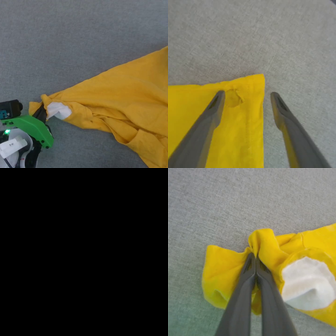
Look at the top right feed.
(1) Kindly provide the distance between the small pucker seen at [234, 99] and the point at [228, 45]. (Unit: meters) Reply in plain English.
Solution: The real-world distance between the small pucker seen at [234, 99] and the point at [228, 45] is approximately 0.055m.
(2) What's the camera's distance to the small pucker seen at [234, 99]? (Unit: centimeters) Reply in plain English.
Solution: Looking through the camera, the small pucker seen at [234, 99] is about 11.6cm away.
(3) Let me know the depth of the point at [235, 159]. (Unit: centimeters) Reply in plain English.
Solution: The point at [235, 159] sits 11.5cm from the camera.
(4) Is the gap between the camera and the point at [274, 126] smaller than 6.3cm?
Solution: no
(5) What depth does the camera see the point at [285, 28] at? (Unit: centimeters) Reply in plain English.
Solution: Looking through the camera, the point at [285, 28] is about 13.3cm away.
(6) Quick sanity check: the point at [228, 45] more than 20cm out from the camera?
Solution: no
